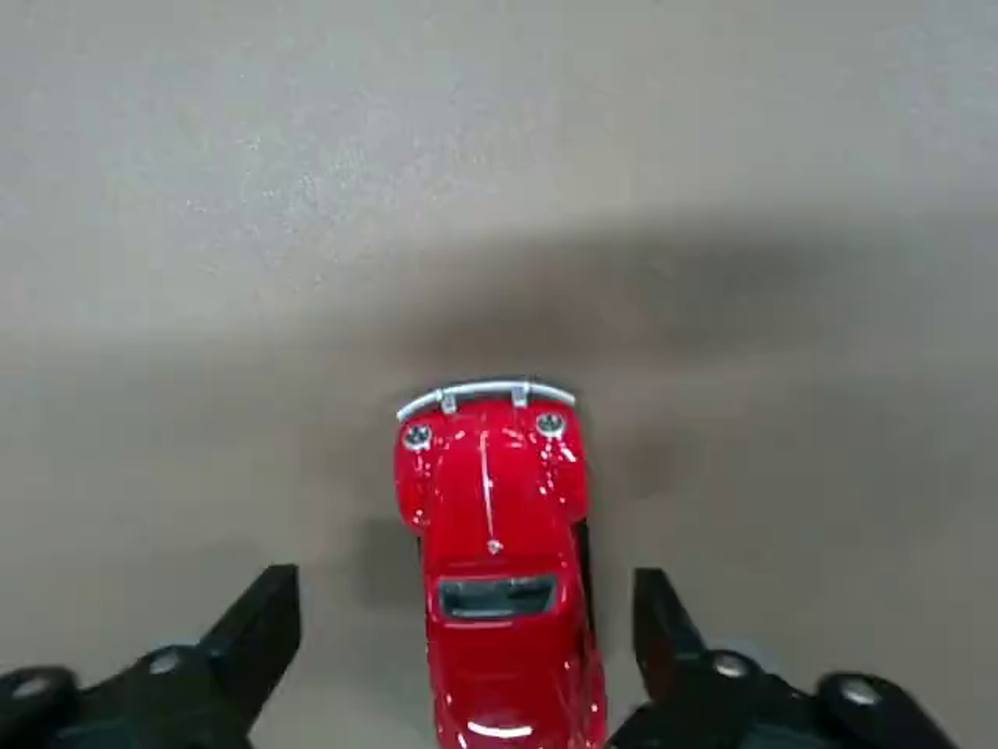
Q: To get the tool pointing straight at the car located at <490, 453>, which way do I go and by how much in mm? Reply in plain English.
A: It needs 6 mm to the right and 37 mm up.
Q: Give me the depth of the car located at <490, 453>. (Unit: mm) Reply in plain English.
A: Maybe 137 mm.
